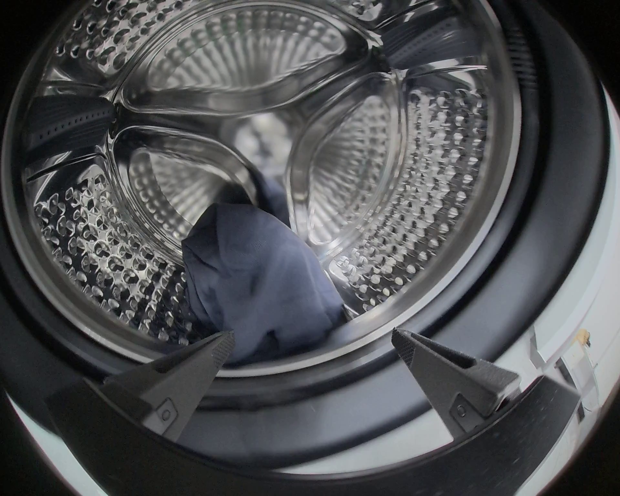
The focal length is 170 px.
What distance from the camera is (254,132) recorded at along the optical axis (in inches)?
7.31

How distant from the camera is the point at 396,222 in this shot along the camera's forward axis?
280 millimetres

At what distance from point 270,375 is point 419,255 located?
24.4 cm

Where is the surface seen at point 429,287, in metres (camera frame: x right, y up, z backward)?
(0.102, -0.035, -0.121)

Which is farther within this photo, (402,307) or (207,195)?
(207,195)

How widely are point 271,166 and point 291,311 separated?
0.616ft

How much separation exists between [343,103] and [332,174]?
11.4 centimetres

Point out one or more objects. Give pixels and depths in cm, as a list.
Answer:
- dark blue garment [258, 278]: 15.0 cm
- steel drum [412, 194]: 25.3 cm

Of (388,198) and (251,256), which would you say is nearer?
(251,256)

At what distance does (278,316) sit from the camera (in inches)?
5.57

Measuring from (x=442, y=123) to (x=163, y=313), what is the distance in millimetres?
481

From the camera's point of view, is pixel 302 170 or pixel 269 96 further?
pixel 302 170

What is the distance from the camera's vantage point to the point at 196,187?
8.38 inches

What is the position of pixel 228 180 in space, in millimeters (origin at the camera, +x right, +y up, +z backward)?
(-116, 96, -215)

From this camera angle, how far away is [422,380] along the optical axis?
0.182ft

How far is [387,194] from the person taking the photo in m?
0.31

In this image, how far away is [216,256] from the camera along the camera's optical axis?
0.16 meters

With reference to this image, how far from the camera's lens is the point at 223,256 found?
0.16 metres
